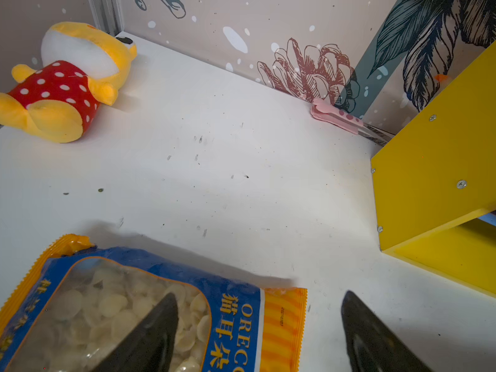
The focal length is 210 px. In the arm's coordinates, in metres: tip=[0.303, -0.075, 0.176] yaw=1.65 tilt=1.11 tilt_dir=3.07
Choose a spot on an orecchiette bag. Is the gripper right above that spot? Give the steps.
Orecchiette bag: at (87, 292)
Going straight down, the gripper lands at: (217, 322)
Offset right in the image ≈ -0.106 m
Offset up in the image ≈ 0.017 m
Image right, in the arm's axes = (cos(yaw), sin(yaw)) = (cos(1.65), sin(1.65)) = (-0.079, 0.997)
Image up, in the arm's axes = (-sin(yaw), cos(yaw)) = (-0.997, -0.079)
Move = offset right × image right + offset up × image up = -0.106 × (-0.079, 0.997) + 0.017 × (-0.997, -0.079) = (-0.009, -0.107) m
Goal = tip + move = (0.303, -0.075) + (-0.009, -0.107) = (0.294, -0.182) m
Length of the move = √((-0.009)² + (-0.107)²) = 0.107 m
Lined up (within 0.02 m)? 0.107 ≥ 0.02, so no
